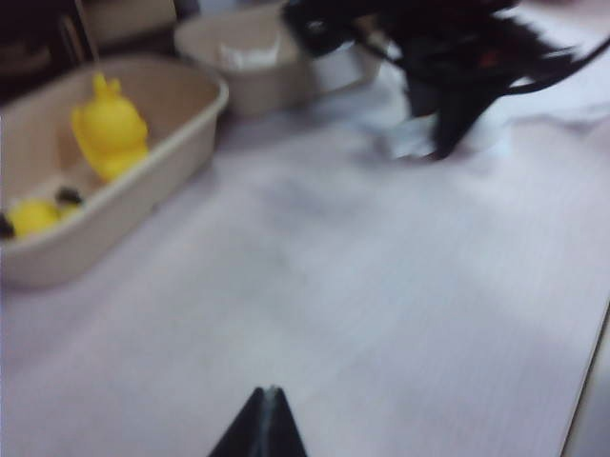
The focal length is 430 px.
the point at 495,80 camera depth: 23.5 centimetres
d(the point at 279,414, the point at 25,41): 28.5 centimetres
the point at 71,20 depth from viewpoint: 27.7 centimetres
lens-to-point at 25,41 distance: 26.1 centimetres
